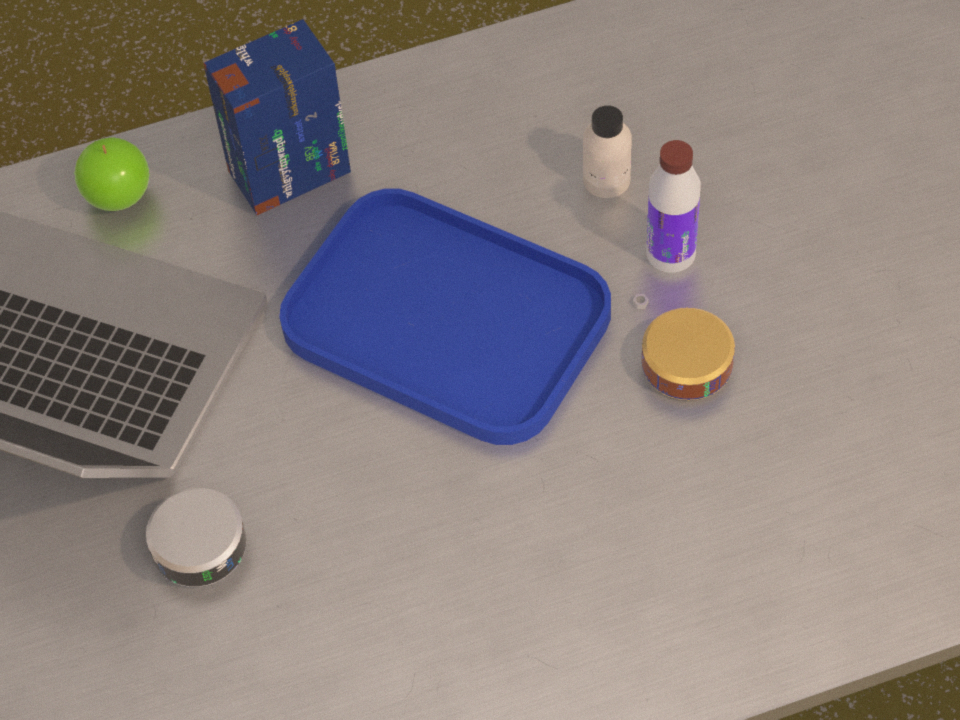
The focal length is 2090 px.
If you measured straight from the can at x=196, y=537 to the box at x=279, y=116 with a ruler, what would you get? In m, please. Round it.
0.4m.
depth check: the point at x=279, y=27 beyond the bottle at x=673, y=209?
Yes.
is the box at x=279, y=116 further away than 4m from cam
No.
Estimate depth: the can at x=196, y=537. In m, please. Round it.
1.8m.
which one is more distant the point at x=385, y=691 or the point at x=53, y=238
The point at x=53, y=238.
